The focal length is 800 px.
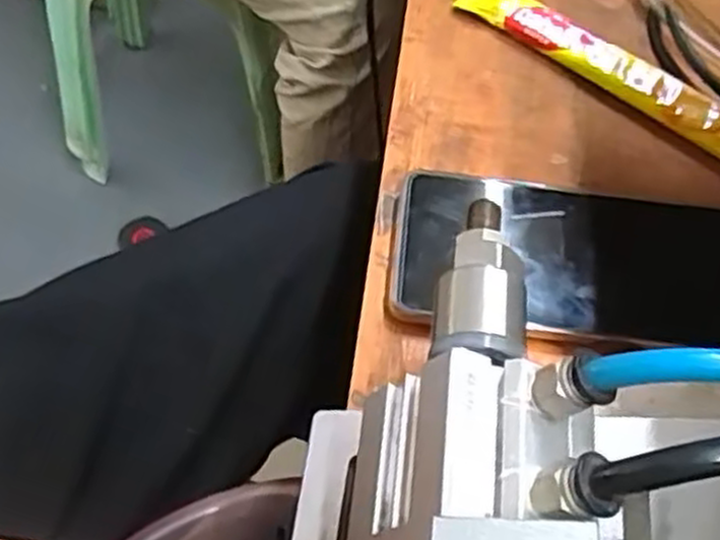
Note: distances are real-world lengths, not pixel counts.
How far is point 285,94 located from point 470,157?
561mm

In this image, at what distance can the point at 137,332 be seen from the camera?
0.413m

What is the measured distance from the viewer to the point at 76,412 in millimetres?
409

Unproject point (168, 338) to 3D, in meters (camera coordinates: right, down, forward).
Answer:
(-0.098, 0.035, 0.414)

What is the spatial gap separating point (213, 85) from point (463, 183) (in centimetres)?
115.6

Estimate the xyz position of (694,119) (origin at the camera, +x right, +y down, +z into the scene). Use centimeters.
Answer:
(16.6, -7.5, 39.4)

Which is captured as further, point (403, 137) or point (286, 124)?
point (286, 124)

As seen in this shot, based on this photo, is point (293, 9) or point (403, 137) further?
point (293, 9)

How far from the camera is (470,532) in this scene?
0.607ft

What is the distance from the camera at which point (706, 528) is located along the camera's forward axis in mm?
233

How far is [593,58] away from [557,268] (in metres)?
0.135

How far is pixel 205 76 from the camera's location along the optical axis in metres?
1.437

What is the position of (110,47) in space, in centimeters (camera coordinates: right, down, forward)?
(-45.4, -40.5, 147.8)

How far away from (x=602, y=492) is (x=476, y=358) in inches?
1.88

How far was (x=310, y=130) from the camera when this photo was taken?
913mm

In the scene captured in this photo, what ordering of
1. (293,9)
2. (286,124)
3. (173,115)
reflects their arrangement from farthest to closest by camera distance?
(173,115) > (286,124) > (293,9)

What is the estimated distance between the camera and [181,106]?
1.463 m

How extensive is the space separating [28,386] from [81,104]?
0.848 metres

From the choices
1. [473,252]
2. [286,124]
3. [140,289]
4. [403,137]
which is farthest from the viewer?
[286,124]

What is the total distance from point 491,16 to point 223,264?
0.195 metres

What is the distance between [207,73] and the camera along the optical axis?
1.433m

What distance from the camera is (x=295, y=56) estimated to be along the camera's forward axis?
34.18 inches

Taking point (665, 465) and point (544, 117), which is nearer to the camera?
point (665, 465)
